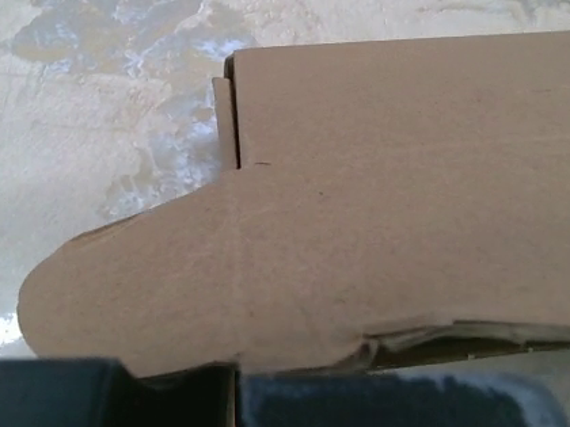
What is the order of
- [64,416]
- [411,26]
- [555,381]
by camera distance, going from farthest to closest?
[411,26] > [555,381] > [64,416]

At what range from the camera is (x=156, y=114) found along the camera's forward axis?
0.214m

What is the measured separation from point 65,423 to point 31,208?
185mm

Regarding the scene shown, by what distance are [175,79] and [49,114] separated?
5.3 cm

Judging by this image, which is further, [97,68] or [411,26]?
[411,26]

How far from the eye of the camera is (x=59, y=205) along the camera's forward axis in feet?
0.653

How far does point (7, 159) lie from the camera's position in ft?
0.659

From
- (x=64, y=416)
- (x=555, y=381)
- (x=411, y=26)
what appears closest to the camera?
(x=64, y=416)

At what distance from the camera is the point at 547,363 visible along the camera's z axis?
20.8cm

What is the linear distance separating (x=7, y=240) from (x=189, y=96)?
89 mm

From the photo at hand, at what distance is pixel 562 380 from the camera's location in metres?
0.208

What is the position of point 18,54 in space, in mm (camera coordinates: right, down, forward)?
(-111, -66, 212)

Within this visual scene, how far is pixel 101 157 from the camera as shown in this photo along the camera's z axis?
0.676ft

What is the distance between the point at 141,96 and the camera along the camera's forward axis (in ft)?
0.705

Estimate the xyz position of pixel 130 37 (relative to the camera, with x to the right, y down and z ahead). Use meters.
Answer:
(-0.067, -0.076, 0.222)

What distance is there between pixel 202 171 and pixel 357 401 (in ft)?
0.599

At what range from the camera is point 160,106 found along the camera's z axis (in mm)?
215

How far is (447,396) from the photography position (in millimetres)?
34

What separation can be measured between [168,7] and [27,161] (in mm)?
90

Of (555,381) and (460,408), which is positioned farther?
(555,381)

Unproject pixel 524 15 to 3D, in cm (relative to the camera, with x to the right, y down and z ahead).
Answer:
(11.7, -9.7, 25.3)

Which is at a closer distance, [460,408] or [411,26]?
[460,408]

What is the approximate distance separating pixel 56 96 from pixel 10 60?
1.03 inches
